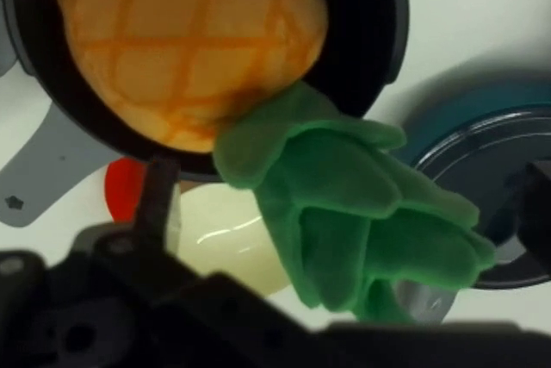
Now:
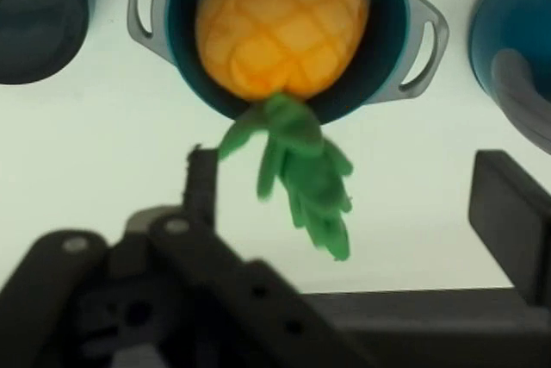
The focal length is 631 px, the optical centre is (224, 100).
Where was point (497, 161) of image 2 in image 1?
on the gripper
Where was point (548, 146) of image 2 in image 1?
out of view
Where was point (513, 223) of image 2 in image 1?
on the gripper
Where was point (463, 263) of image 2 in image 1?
out of view
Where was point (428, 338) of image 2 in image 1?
on the gripper
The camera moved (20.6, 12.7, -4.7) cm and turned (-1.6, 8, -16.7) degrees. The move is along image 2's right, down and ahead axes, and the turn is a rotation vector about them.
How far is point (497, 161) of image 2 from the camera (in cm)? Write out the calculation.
In image 1: it moves with the camera, so can't triangulate
Estimated depth ≈ 15.2 cm
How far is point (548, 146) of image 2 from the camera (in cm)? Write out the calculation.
In image 1: out of view, so can't triangulate
Estimated depth ≈ 29.5 cm
